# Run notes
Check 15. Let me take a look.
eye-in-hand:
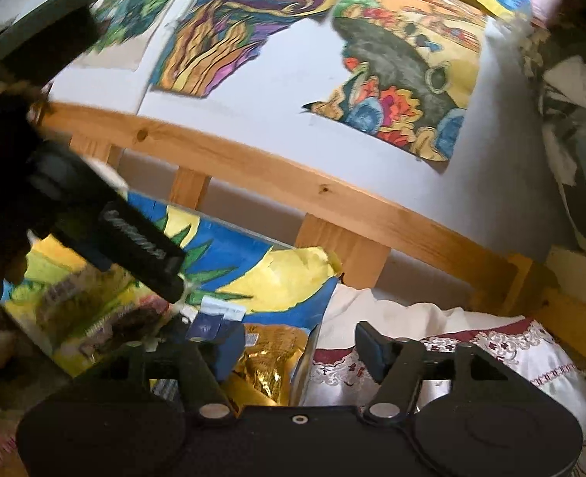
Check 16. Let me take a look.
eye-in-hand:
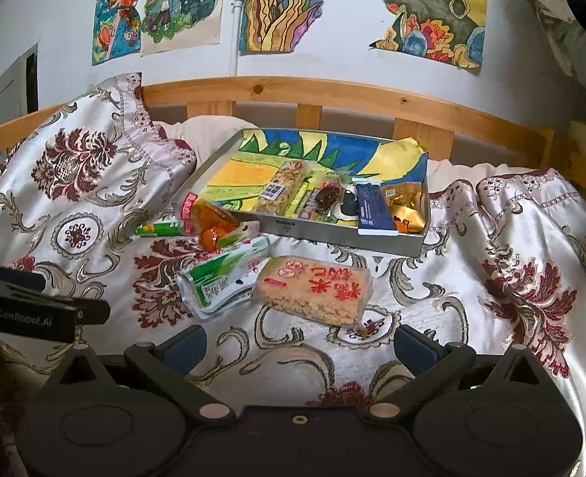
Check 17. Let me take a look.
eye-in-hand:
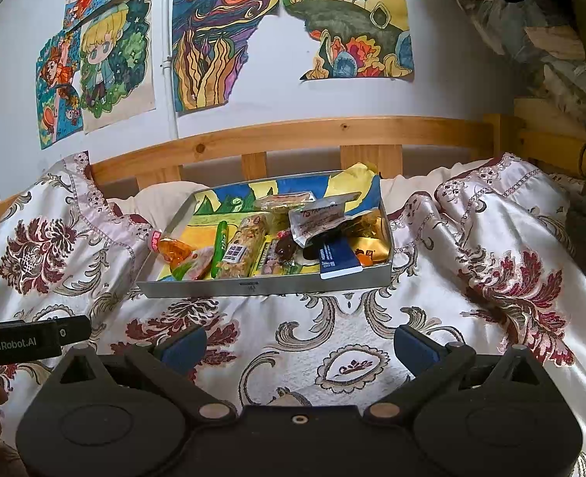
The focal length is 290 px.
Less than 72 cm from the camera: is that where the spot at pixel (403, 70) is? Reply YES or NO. YES
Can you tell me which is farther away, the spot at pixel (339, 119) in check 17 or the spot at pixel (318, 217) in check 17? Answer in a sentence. The spot at pixel (339, 119) in check 17, it's more distant.
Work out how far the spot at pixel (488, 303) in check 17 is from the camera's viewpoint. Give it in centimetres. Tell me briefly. 22.1 cm, roughly.
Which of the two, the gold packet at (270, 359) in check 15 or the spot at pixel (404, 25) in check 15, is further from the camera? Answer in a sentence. My answer is the spot at pixel (404, 25) in check 15.
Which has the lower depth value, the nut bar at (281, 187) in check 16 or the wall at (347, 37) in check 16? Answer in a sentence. That would be the nut bar.
